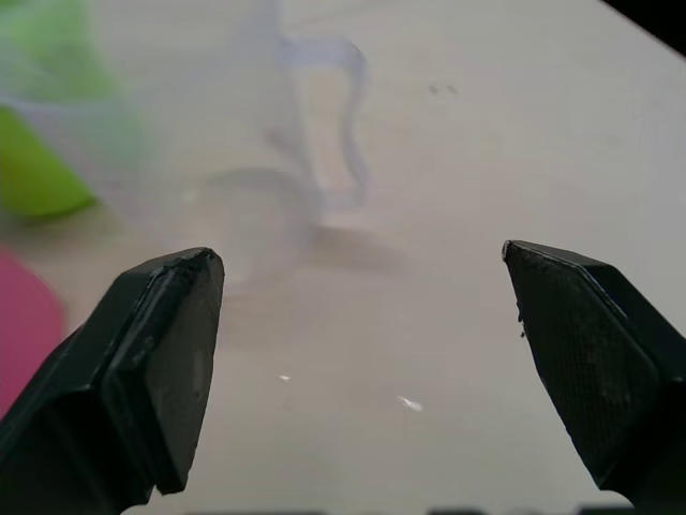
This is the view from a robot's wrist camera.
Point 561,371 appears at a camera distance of 8 centimetres.
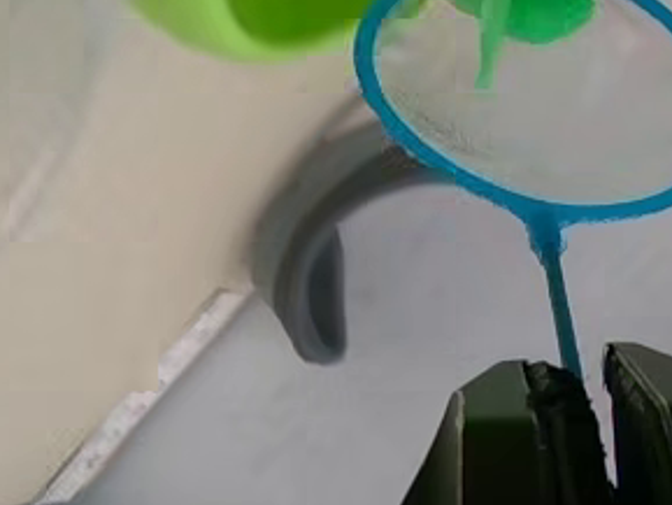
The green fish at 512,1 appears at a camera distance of 18 centimetres.
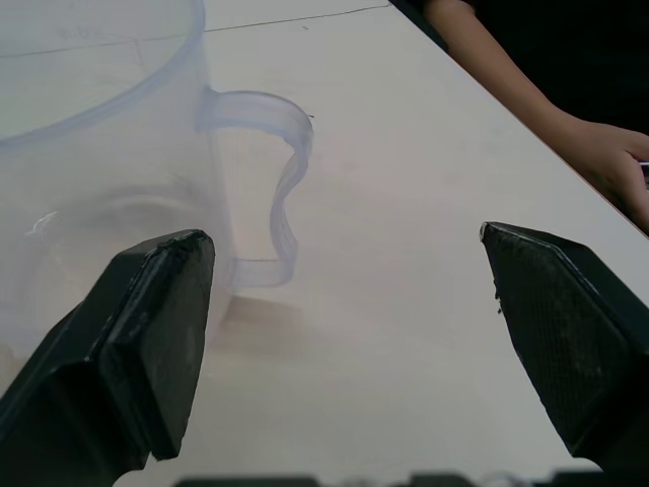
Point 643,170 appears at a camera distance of 42 centimetres.
